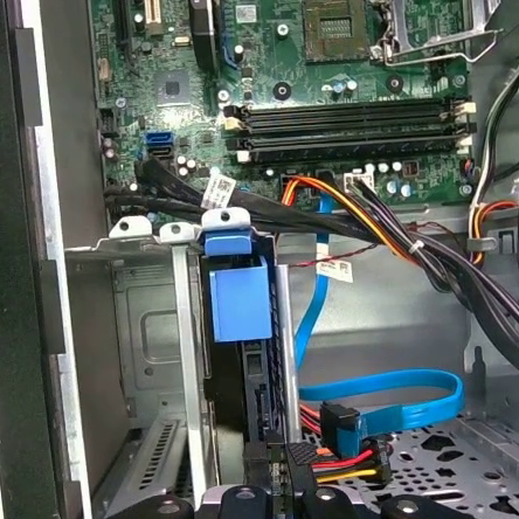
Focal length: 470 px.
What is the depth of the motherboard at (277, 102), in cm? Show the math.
Actual size ≈ 23.7 cm
Edges: (97, 102), (465, 102)
Size in the image = 465 − 97 = 368 px
Depth = focal length × actual size ÷ size in the image = 470 × 23.7 ÷ 368 = 30.3 cm
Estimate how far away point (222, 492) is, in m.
0.12
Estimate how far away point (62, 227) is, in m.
0.16
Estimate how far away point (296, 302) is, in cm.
32.9
